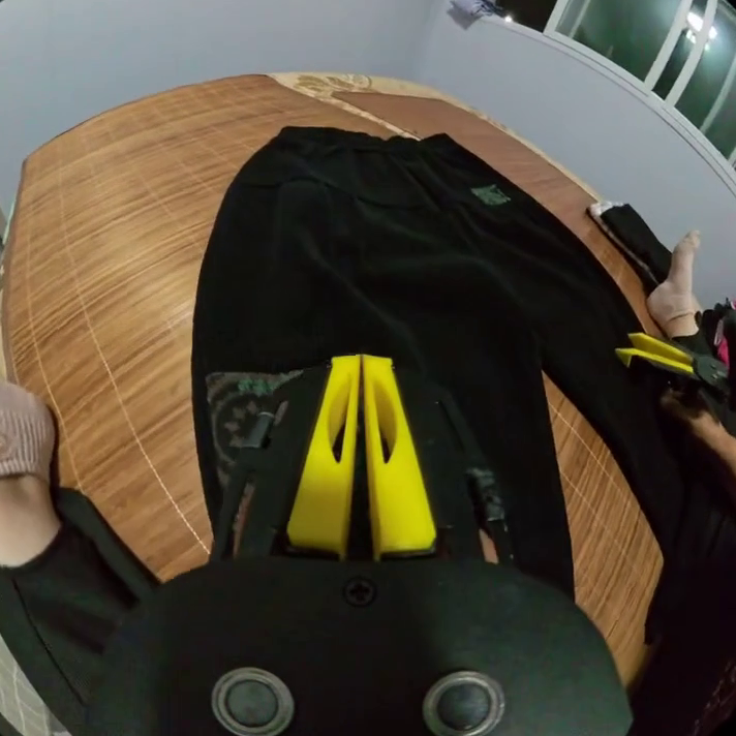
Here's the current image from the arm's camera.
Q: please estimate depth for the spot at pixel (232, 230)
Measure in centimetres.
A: Approx. 32.6 centimetres
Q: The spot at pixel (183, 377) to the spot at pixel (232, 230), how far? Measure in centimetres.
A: Approx. 20.2 centimetres
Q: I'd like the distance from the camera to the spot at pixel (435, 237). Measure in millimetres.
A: Approx. 418 millimetres
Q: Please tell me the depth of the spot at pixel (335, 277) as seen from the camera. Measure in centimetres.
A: Approx. 32.9 centimetres
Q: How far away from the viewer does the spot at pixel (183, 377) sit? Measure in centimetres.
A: Approx. 25.3 centimetres
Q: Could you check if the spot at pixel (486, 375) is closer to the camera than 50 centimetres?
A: Yes
